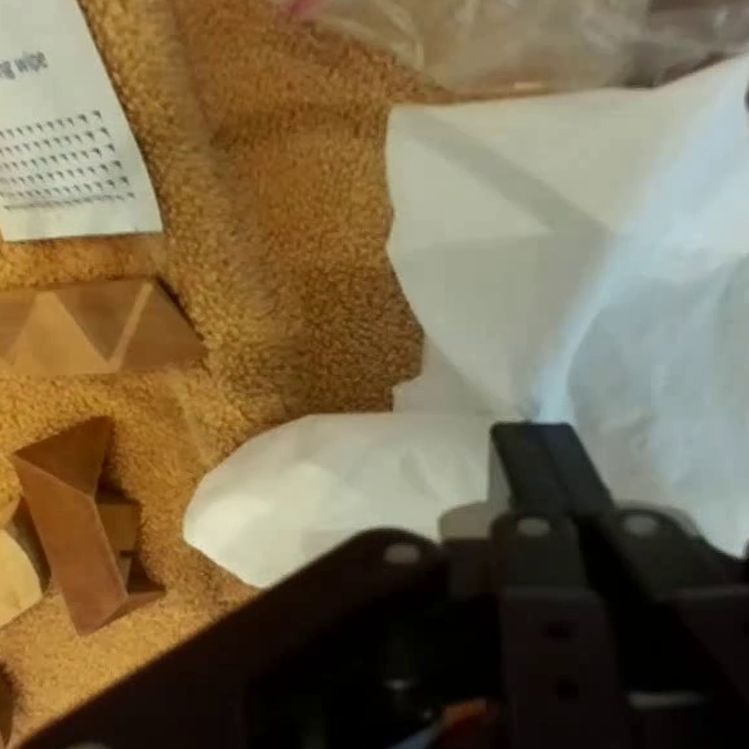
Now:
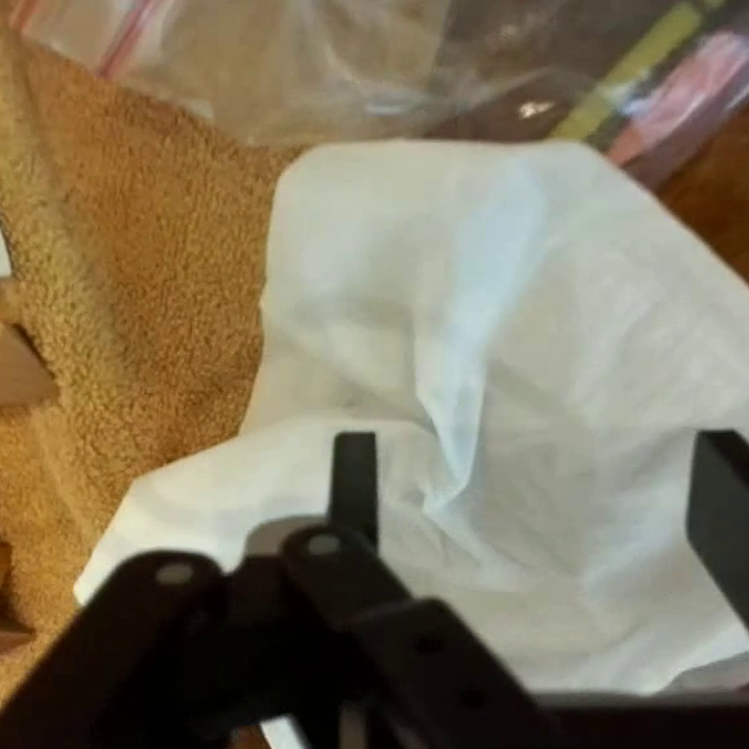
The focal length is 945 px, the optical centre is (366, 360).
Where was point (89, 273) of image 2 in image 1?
[241, 225]
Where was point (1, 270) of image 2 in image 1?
[150, 225]
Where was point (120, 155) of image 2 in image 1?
[279, 91]
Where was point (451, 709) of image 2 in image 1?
on the gripper
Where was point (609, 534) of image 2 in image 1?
out of view
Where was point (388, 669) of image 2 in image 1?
on the gripper
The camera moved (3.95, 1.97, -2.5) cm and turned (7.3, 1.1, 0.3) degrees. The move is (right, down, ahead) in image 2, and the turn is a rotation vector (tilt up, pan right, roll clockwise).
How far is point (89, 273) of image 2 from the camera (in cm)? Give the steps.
In image 1: (241, 225)
Lens distortion: small
Corrected for the turn = (241, 225) rotated by (-7.3, -1.1, -0.3) degrees = (223, 347)
Parallax in x = 223 - 89 = 134 px
Pixels from centre = 223 - 366 = -143 px
Depth = (focal length × move right - pixels from centre × move ahead) / parallax = (945 × 3.95 - (-143) × (-2.5)) / 134 = (3732.75 - 357.5) / 134 = 3375.25 / 134 = 25.2 cm
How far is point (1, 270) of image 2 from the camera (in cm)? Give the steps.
In image 1: (150, 225)
Lens distortion: small
Corrected for the turn = (150, 225) rotated by (-7.3, -1.1, -0.3) degrees = (133, 347)
Parallax in x = 133 - 1 = 132 px
Pixels from centre = 133 - 366 = -233 px
Depth = (focal length × move right - pixels from centre × move ahead) / parallax = (945 × 3.95 - (-233) × (-2.5)) / 132 = (3732.75 - 582.5) / 132 = 3150.25 / 132 = 23.9 cm
